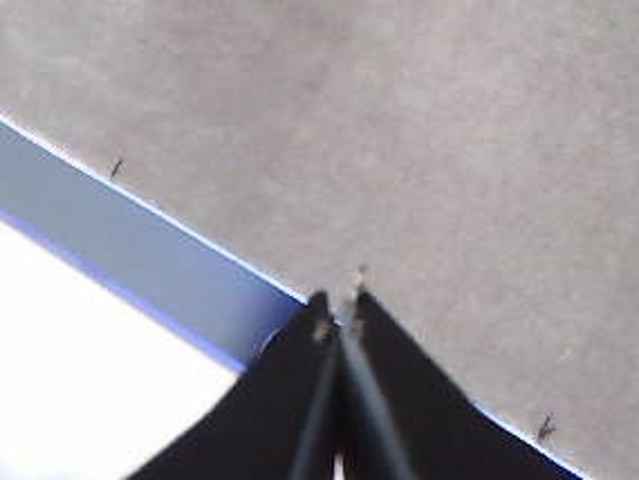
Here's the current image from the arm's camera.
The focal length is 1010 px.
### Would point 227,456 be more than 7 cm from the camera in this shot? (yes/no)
yes

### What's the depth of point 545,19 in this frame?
38.7 cm

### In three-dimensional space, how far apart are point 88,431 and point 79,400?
1.6 cm

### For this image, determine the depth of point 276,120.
43.0 cm

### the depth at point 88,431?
46.5 cm

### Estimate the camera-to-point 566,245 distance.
37.3 cm

